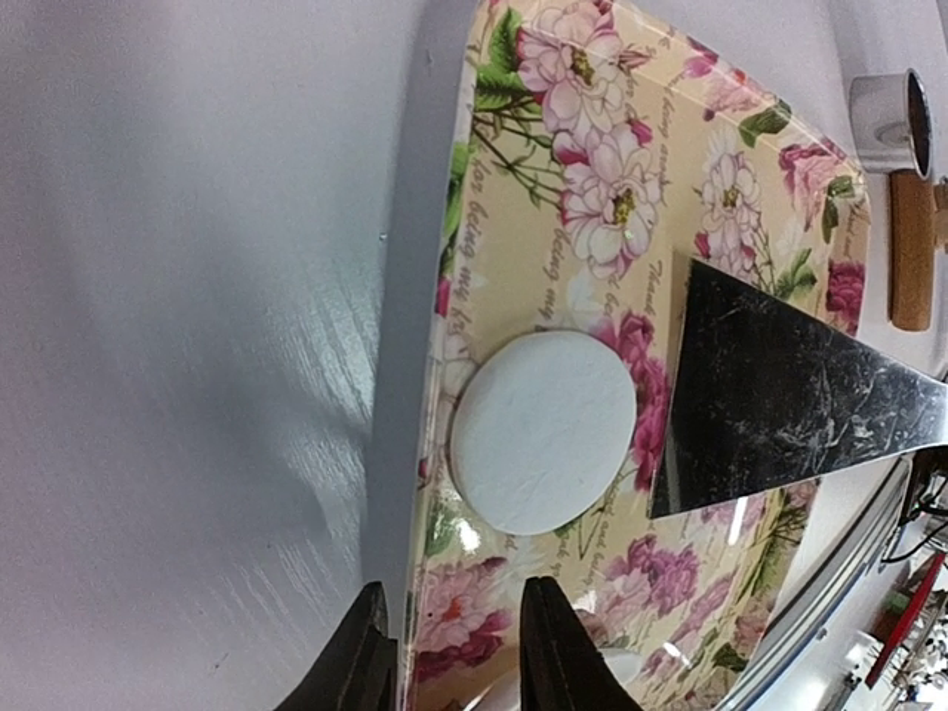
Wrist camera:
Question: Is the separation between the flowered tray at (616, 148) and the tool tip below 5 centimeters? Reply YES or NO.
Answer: NO

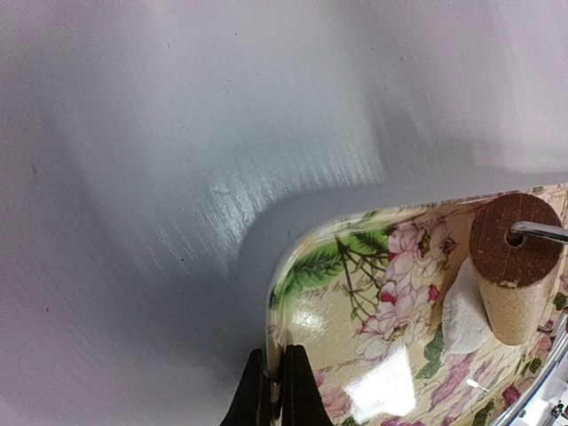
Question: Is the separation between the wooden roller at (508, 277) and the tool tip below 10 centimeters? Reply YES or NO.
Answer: YES

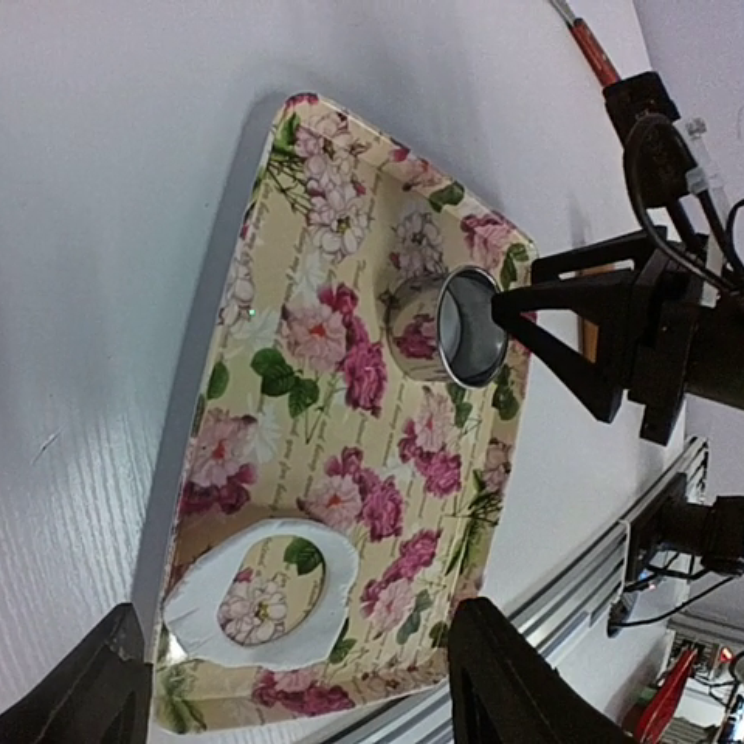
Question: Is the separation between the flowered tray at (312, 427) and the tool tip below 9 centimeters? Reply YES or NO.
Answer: NO

